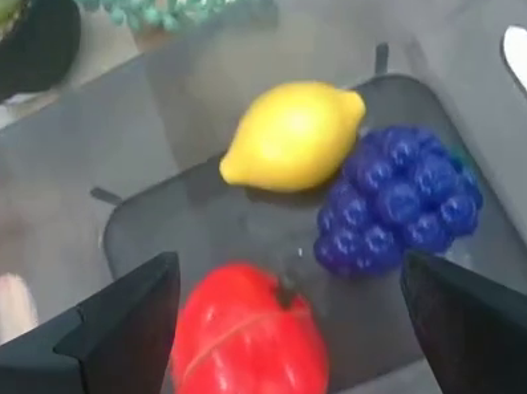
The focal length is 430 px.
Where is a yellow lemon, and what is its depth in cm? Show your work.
Position in the image: (298, 125)
Edge pixels: (277, 190), (308, 80)
Apparent span = sqrt((308 - 277)**2 + (190 - 80)**2) = 114 px
True span ~ 4.5 cm
Distance = focal length * true span / apparent span = 430 * 4.5 / 114 = 17.0 cm
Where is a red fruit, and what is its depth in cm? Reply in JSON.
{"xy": [247, 357], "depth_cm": 13.6}
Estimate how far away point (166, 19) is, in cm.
22.8
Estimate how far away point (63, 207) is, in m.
0.230
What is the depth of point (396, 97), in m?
0.199
